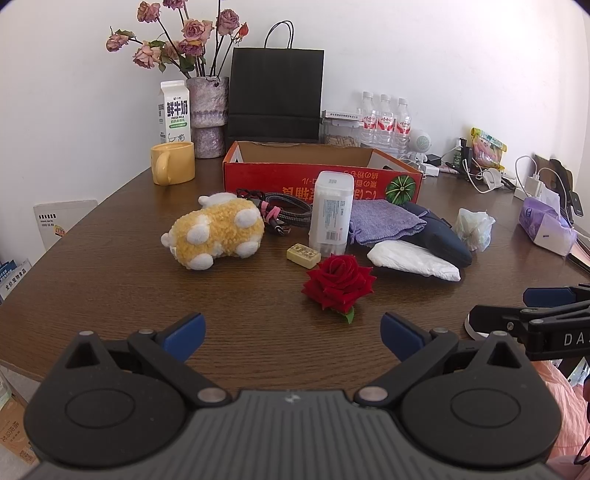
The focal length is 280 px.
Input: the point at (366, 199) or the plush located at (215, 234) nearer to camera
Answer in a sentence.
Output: Of the point at (366, 199) and the plush located at (215, 234), the lower depth value goes to the plush located at (215, 234).
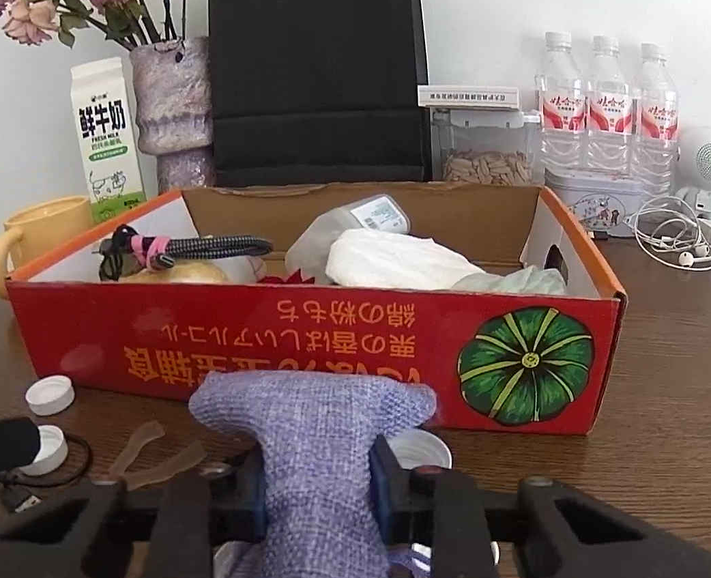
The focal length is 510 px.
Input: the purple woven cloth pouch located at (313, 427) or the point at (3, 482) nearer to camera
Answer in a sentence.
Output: Of the purple woven cloth pouch located at (313, 427) and the point at (3, 482), the lower depth value goes to the purple woven cloth pouch located at (313, 427).
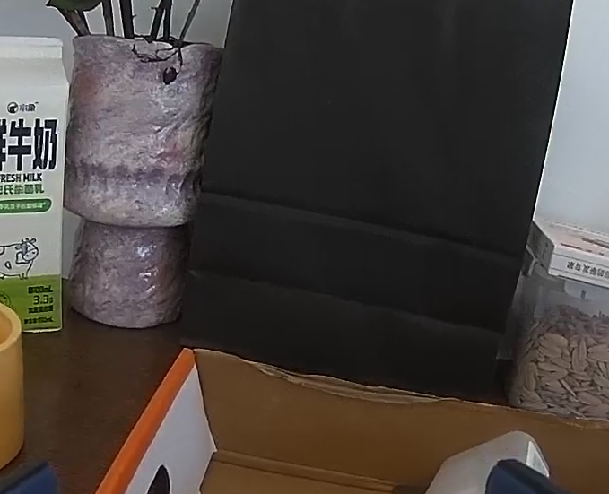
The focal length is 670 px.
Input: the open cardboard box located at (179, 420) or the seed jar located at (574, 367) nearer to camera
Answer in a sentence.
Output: Of the open cardboard box located at (179, 420) and the seed jar located at (574, 367), the lower depth value goes to the open cardboard box.
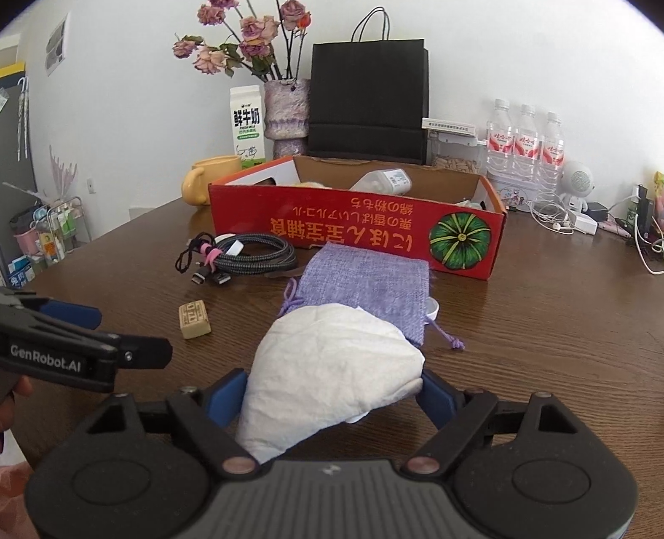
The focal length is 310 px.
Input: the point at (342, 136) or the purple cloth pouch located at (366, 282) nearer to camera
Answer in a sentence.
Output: Of the point at (342, 136) and the purple cloth pouch located at (366, 282), the lower depth value goes to the purple cloth pouch located at (366, 282).
